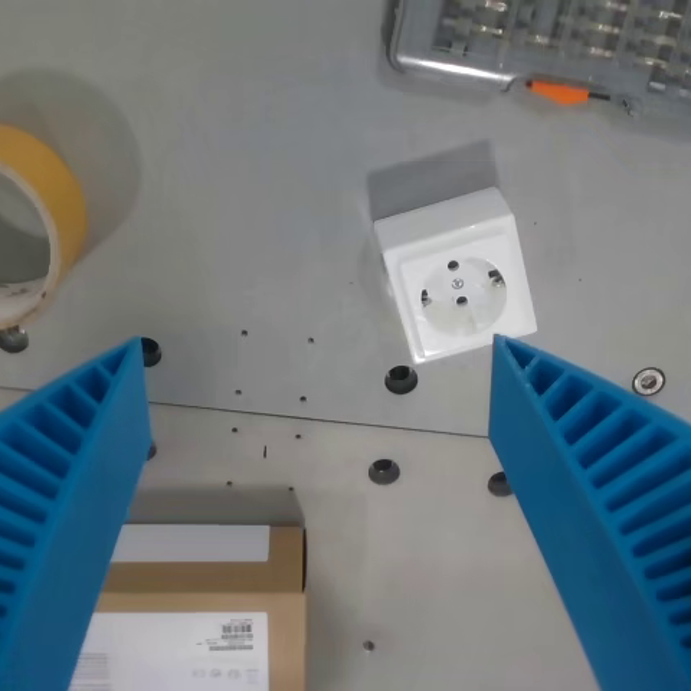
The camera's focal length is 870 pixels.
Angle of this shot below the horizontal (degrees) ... 64
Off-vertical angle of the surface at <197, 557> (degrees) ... 1
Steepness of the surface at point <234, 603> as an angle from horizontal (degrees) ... 6
